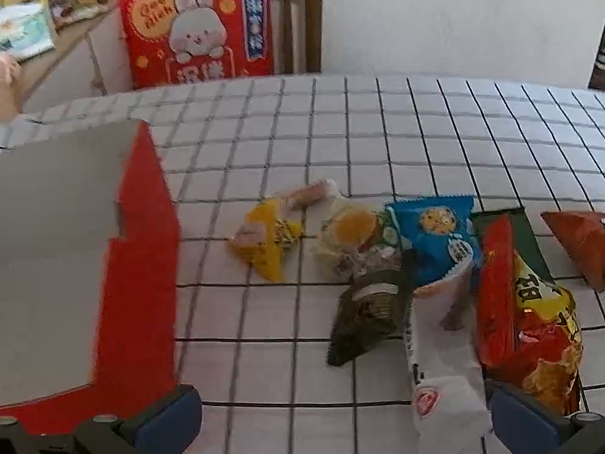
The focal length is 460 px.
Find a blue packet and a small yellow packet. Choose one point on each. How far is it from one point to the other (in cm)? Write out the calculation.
Blue packet: at (436, 226), depth: about 31.4 cm
Small yellow packet: at (261, 239), depth: about 31.9 cm
Gap across the image: about 12.2 cm
Depth gap = 31.9 - 31.4 = 0.5 cm
Distance = sqrt(gap across the image^2 + depth gap^2) = sqrt(12.2^2 + 0.5^2) = 12.2 cm
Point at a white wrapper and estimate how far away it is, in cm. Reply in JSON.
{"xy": [452, 420], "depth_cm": 21.0}
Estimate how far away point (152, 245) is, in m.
0.277
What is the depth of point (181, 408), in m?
0.115
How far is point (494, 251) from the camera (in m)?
0.258
